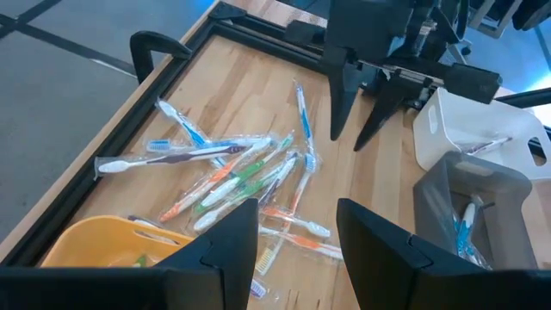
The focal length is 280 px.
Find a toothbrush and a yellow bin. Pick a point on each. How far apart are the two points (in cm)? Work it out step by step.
Toothbrush: pixel (192, 197), depth ≈ 35.3 cm
Yellow bin: pixel (106, 241), depth ≈ 28.3 cm
Offset in the image plane ≈ 7.6 cm
Depth offset = 35.3 - 28.3 = 7.0 cm
Straight-line distance = √(offset in the image plane² + depth offset²) = √(7.6² + 7.0²) = 10.3 cm
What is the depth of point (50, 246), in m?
0.30
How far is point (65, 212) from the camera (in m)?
0.31
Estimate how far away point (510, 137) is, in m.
0.50
